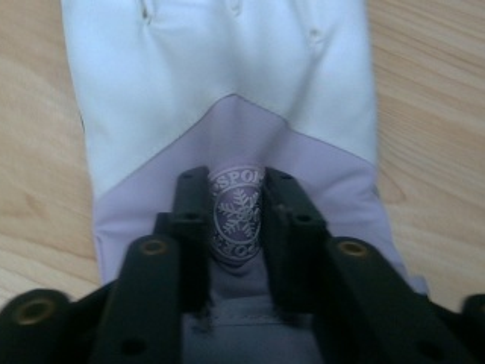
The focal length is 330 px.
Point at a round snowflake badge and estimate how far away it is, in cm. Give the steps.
Pixel: (235, 184)
Edges: (237, 167), (237, 263)
Size in the image = 263 - 167 = 96 px
Actual size ~ 2.8 cm
Distance = focal length * actual size / size in the image = 330 * 2.8 / 96 = 9.6 cm
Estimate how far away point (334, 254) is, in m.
0.068
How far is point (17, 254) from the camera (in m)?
0.119
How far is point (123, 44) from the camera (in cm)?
9.6
